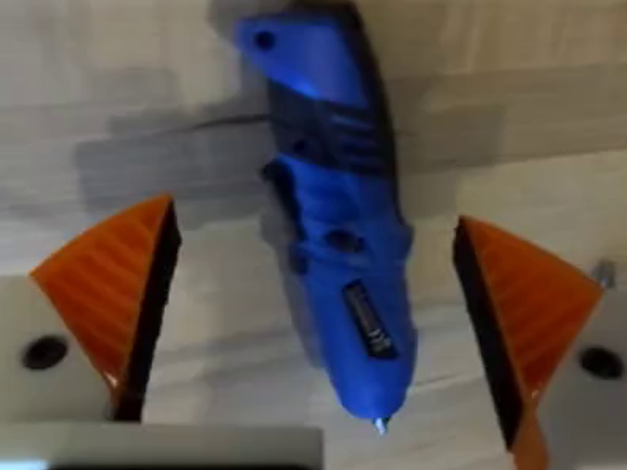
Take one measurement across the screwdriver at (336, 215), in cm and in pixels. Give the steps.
Real size ≈ 4.8 cm
Endpoints: (284, 226), (398, 204)
Size in the image = √((398 − 284)² + (226 − 204)²) = 116 px
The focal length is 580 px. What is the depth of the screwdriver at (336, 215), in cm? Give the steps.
Distance = focal length × real size ÷ size in the image = 580 × 4.8 ÷ 116 = 24.0 cm
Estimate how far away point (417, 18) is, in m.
0.24
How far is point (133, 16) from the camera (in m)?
0.21
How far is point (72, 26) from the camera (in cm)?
20.4
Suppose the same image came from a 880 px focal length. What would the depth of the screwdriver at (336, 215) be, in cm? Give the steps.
Distance = focal length × real size ÷ size in the image = 880 × 4.8 ÷ 116 = 36.4 cm
